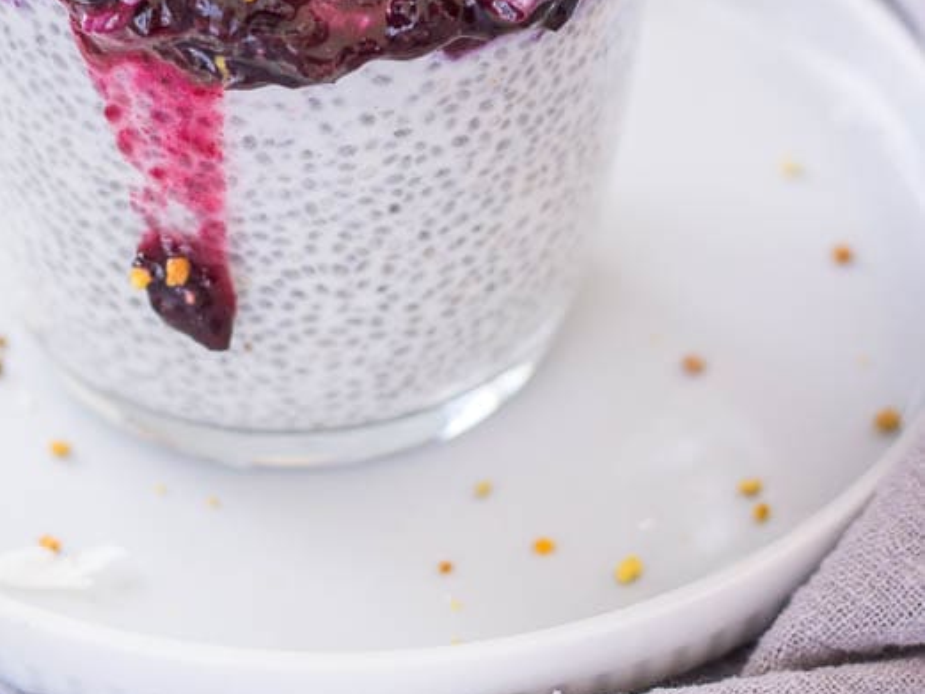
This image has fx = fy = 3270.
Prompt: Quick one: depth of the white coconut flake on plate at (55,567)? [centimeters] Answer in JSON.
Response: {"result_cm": 36.2}

